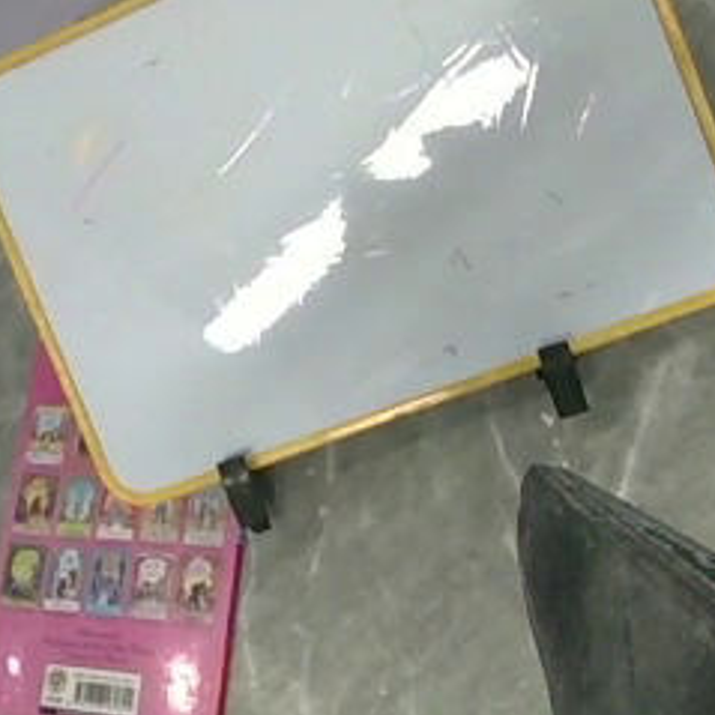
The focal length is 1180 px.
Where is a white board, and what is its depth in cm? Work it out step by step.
Position in the image: (306, 195)
Opposite edges: (21, 284), (679, 36)
Apparent size = √((679 − 21)² + (284 − 36)²) = 703 px
True size ≈ 29.7 cm
Depth = focal length × true size / apparent size = 1180 × 29.7 / 703 = 49.9 cm
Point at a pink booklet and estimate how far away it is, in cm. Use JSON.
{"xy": [115, 593], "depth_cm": 56.3}
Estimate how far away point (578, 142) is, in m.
0.478
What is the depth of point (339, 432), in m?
0.517
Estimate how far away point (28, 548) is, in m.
0.592
